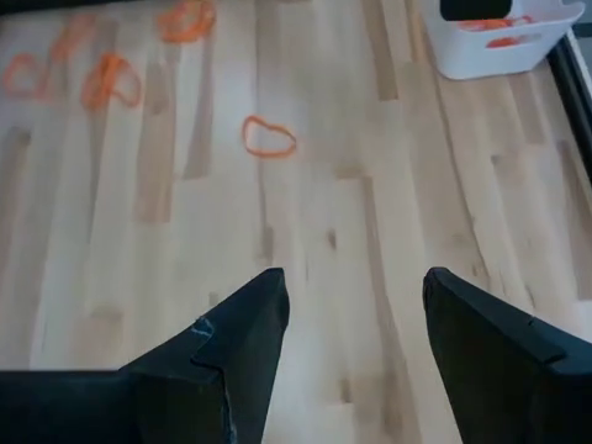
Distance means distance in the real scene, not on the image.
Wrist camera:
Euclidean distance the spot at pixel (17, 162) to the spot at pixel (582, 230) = 24.8 in
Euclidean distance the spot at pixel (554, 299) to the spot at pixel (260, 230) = 11.7 in
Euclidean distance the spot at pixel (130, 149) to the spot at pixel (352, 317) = 12.5 in
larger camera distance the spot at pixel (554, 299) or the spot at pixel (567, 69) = The spot at pixel (567, 69)
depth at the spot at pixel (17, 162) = 19.3 in
